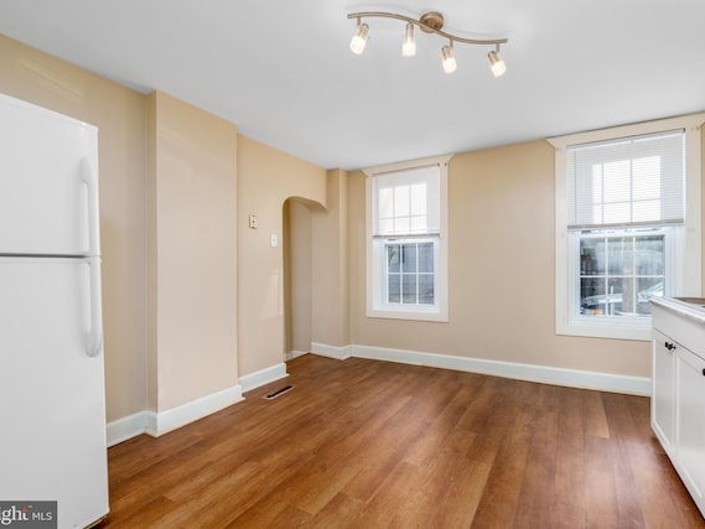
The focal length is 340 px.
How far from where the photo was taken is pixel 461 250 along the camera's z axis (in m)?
3.87

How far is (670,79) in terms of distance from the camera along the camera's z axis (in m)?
2.27

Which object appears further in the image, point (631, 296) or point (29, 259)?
point (631, 296)

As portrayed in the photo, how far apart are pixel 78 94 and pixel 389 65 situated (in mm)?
2048

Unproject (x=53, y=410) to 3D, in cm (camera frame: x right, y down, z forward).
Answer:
(-125, 61, 149)

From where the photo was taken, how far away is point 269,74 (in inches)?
92.1

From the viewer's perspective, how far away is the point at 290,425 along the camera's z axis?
2631 mm

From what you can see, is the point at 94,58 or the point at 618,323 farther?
the point at 618,323

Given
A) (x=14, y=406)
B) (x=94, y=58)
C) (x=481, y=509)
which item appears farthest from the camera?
(x=94, y=58)

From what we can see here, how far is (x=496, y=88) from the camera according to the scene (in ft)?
7.98

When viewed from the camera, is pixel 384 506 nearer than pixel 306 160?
Yes

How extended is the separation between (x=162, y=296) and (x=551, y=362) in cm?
360

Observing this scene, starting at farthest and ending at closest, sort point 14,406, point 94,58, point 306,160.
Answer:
1. point 306,160
2. point 94,58
3. point 14,406

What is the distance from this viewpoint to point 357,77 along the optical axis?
2.34m

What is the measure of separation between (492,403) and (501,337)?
2.99ft

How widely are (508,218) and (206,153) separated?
302cm

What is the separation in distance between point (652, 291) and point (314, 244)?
12.3 feet

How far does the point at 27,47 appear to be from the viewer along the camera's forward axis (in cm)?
211

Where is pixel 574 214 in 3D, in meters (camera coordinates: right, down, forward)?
(2.20, -0.49, 3.26)

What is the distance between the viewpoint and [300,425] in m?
2.63

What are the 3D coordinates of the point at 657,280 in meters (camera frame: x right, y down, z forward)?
(2.79, 0.15, 2.98)

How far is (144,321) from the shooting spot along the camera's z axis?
2.63m

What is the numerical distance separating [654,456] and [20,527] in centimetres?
324
